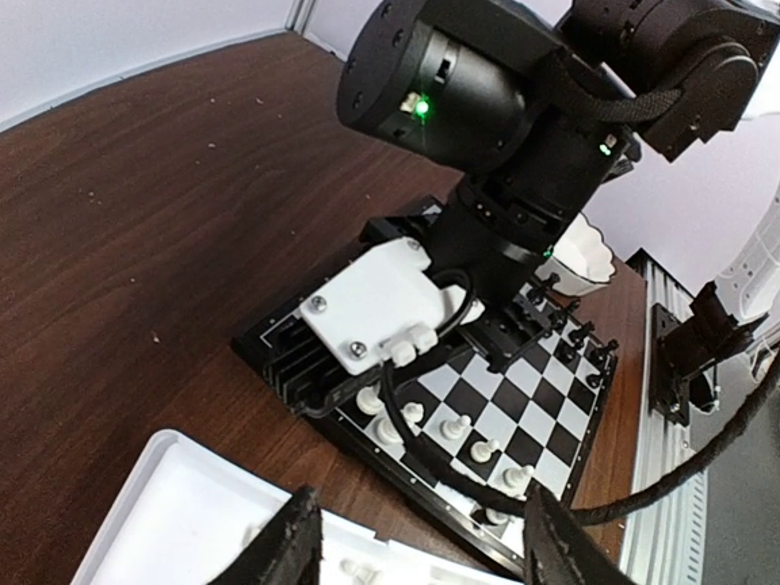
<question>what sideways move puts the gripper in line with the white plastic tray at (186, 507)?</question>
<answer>left: 139 mm</answer>
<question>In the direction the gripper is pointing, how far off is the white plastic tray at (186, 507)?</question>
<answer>79 mm</answer>
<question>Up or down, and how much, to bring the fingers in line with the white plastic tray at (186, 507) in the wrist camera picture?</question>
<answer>down: 128 mm</answer>
